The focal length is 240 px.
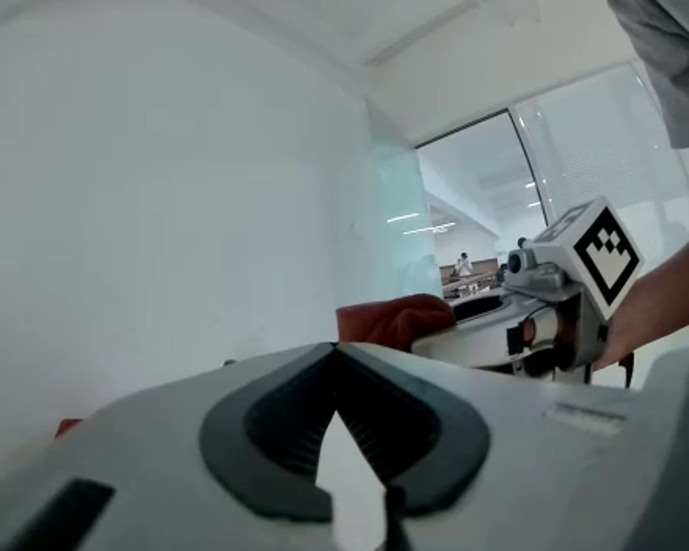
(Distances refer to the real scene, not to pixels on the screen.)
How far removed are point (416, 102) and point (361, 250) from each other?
1.80 m

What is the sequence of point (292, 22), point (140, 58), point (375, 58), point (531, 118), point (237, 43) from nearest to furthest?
point (140, 58) → point (237, 43) → point (292, 22) → point (531, 118) → point (375, 58)

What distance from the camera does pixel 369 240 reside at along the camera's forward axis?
4.676 ft

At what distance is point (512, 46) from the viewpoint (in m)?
1.27

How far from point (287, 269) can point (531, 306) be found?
2.973 ft

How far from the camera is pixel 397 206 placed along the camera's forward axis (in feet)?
5.78

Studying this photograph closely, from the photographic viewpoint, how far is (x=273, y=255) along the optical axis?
0.93 metres

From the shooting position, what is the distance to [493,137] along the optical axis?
74.97 inches

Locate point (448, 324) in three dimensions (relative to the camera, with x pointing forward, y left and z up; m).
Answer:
(0.171, -0.076, -0.037)

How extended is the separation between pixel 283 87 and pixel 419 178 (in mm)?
1606

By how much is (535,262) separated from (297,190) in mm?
1029

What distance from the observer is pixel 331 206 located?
1.21 metres

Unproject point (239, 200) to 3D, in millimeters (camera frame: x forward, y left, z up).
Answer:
(827, 407, 284)

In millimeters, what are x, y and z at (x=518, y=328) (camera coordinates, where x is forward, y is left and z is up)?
(140, -113, -38)

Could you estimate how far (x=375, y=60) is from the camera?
1883mm

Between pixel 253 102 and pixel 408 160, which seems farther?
pixel 408 160

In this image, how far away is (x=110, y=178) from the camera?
0.48 meters

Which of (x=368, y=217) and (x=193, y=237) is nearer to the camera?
(x=193, y=237)

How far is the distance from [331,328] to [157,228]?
83.6cm

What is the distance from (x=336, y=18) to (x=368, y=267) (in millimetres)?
2258

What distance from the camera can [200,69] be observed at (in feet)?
2.19

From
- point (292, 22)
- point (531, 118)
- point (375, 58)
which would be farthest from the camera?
point (375, 58)

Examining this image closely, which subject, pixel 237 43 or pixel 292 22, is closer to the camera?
pixel 237 43
